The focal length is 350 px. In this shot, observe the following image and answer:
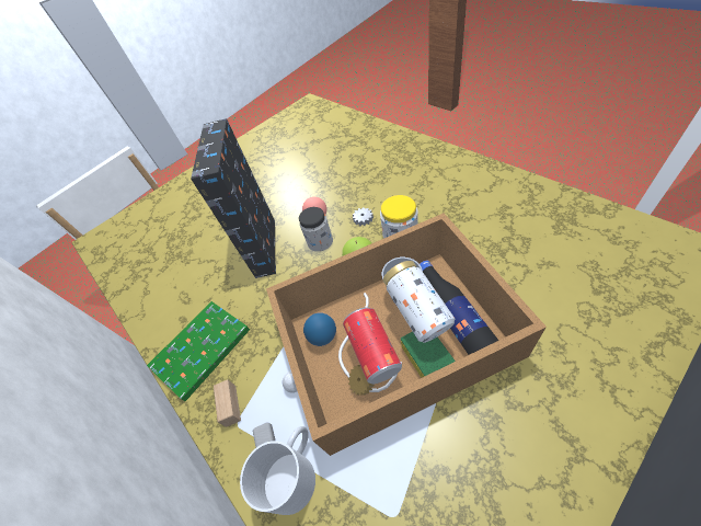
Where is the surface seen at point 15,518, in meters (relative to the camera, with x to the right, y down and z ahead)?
(-0.413, 0.316, 0.431)

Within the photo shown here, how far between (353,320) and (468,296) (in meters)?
0.271

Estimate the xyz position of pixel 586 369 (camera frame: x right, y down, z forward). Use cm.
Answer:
(41.7, 18.9, 61.6)

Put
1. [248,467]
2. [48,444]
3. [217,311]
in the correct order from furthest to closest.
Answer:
[217,311], [48,444], [248,467]

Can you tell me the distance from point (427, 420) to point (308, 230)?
0.475 metres

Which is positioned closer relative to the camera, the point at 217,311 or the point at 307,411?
the point at 307,411

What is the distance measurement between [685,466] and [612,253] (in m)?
0.458

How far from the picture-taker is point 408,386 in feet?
1.742

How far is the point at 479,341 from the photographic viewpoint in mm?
616

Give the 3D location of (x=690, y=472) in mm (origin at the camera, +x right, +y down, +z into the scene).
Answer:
(383, 236, 392)

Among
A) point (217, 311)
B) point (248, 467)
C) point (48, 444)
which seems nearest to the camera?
point (248, 467)

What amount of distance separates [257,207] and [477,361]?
0.588 m

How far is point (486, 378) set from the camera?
2.083 ft

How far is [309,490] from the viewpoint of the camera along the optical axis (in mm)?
549

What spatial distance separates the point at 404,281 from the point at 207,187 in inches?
15.77

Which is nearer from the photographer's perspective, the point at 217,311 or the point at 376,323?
the point at 376,323

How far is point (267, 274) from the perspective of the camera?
86.6 centimetres

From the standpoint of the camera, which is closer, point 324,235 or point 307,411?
point 307,411

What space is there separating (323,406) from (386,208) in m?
0.444

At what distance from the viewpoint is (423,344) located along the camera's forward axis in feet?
2.126

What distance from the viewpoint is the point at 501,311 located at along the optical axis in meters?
0.647

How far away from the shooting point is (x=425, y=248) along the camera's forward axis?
2.558 ft

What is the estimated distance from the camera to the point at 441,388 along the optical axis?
1.872ft
